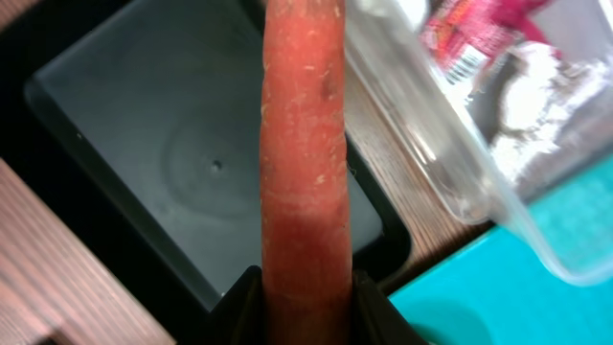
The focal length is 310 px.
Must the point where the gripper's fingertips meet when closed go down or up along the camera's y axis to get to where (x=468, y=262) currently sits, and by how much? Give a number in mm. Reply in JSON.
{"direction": "down", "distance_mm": 43}

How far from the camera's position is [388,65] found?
0.736 ft

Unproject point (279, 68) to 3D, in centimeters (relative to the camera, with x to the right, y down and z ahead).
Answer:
(-0.7, -2.6, 7.8)

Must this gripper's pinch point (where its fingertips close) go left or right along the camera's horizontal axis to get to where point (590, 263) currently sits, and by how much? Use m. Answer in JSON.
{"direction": "right", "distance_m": 0.150}

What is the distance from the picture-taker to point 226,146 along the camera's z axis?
23.3cm

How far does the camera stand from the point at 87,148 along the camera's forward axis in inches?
8.94

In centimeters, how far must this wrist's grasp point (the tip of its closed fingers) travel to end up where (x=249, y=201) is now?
15.5

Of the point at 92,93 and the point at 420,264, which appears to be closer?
the point at 92,93

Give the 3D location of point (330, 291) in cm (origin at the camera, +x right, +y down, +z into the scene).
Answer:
(0.6, 2.9, 7.7)

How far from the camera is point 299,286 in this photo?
0.076 metres

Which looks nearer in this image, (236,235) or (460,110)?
(460,110)

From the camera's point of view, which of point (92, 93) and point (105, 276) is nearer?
point (92, 93)

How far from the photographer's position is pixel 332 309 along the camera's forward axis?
0.253ft

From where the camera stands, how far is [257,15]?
218 mm

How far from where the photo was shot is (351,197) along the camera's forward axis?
0.812 ft

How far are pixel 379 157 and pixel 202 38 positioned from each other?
6.17 inches

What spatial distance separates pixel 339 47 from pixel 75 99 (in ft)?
0.738

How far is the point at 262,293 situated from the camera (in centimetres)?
8.2

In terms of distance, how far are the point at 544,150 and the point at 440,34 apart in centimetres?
13.2

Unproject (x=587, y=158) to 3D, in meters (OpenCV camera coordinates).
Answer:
(0.229, -0.012, 0.251)

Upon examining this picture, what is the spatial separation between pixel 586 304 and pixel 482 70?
0.243m

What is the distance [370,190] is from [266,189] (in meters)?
0.179

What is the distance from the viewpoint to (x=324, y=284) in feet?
0.250

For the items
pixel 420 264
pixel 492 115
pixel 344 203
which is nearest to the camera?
pixel 344 203

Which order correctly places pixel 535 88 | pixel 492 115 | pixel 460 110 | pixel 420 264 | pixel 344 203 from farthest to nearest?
1. pixel 420 264
2. pixel 492 115
3. pixel 535 88
4. pixel 460 110
5. pixel 344 203

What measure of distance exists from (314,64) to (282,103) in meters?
0.013

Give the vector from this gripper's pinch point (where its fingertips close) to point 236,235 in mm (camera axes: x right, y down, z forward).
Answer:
(-56, 16, 153)
